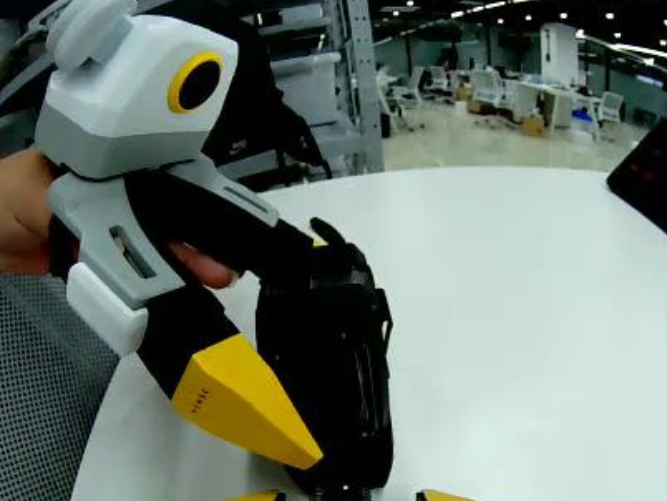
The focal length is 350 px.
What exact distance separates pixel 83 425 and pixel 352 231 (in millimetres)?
286

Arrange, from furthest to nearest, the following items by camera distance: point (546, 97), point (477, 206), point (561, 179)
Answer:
point (546, 97), point (561, 179), point (477, 206)

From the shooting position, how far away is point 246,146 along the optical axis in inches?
36.37

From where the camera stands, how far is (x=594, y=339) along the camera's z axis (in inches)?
6.92

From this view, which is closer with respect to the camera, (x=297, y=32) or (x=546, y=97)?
(x=297, y=32)

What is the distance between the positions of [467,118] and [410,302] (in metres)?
4.38

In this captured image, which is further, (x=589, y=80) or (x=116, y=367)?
(x=589, y=80)

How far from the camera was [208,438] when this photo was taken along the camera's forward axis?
15.9cm

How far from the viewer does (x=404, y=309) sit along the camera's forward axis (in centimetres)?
22.5

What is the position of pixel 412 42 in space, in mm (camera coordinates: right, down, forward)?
(1150, -3336, 4733)

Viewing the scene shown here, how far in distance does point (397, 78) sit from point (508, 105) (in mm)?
1552

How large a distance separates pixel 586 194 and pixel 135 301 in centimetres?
48.3

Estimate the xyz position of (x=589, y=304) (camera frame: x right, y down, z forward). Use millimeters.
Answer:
(185, 30, 203)

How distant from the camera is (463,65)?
186.56 inches

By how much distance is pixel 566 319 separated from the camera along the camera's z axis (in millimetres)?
195

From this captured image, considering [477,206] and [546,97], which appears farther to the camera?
[546,97]

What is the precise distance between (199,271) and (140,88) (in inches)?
3.99

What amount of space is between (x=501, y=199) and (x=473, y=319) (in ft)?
0.68

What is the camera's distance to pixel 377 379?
4.57 inches

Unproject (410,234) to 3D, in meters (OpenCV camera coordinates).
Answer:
(0.068, -0.015, 0.309)

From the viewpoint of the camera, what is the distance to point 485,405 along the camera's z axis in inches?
6.04

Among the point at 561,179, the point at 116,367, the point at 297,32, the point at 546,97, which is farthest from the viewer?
the point at 546,97

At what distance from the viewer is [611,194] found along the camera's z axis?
373mm
